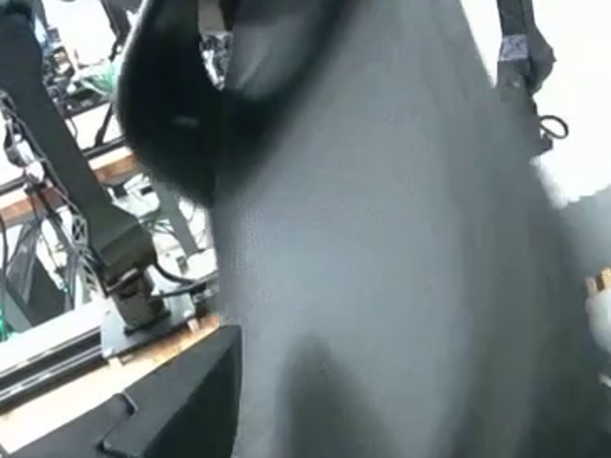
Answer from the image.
- I want to know how far pixel 514,34 is from the camera. (Unit: inches)
- I'd say 33.3 inches.
- Pixel 514,34 and pixel 27,81: distance (inches)?
- Around 27.2 inches, point to point.
- What depth would a depth sensor at the camera report for pixel 514,24 (inches)?
- Its depth is about 33.2 inches.
